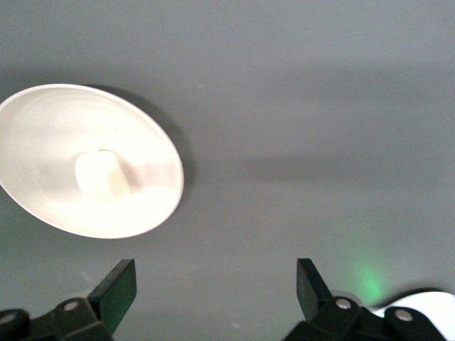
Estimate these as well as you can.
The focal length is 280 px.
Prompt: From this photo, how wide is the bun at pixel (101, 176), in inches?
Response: Approximately 1.9 inches.

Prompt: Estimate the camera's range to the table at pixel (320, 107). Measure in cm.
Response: Approximately 29.6 centimetres.

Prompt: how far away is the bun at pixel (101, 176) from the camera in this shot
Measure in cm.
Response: 28.6 centimetres from the camera.

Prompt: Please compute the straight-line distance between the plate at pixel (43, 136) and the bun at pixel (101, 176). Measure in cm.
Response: Roughly 8.2 centimetres in a straight line.

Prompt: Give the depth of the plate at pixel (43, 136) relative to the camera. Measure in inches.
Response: I'd say 11.7 inches.

